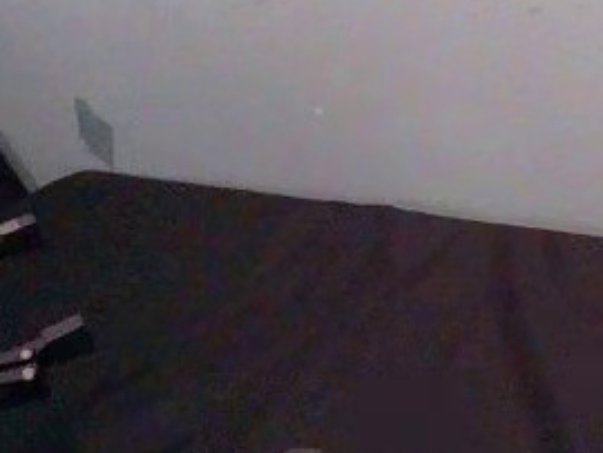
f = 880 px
distance camera the surface at x=463, y=387
About 43.4 cm

Estimate the distance between the camera and the surface at x=353, y=68.
About 57.0 cm

Which is farther from the spot the photo was taken from, the surface at x=474, y=161 or the surface at x=316, y=161?
The surface at x=316, y=161

Checking: how far is the surface at x=318, y=114 from my camera right now?
About 62.7 cm

